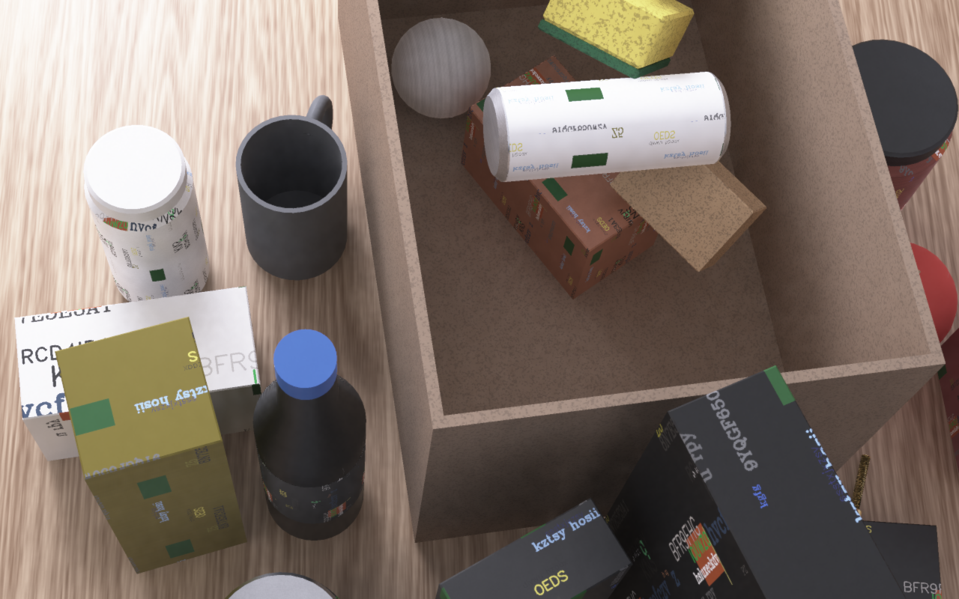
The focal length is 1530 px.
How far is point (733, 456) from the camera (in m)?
0.65
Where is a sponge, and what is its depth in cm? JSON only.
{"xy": [620, 31], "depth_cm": 86.0}
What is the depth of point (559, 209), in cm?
94.2
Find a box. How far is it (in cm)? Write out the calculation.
Pixel: (691, 208)
Edges: (655, 230), (720, 163)
Size in pixels = √((720 - 655)² + (230 - 163)²) = 93 px
Real size ≈ 5.6 cm
Depth = focal length × real size / size in pixels = 1530 × 5.6 / 93 = 92.1 cm
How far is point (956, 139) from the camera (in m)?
1.08
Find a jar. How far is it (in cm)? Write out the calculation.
Pixel: (146, 213)
Edges: (94, 223), (197, 202)
Size in pixels = √((197 - 94)² + (223 - 202)²) = 105 px
Real size ≈ 5.9 cm
Depth = focal length × real size / size in pixels = 1530 × 5.9 / 105 = 86.0 cm
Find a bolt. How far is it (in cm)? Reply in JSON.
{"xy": [860, 481], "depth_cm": 96.3}
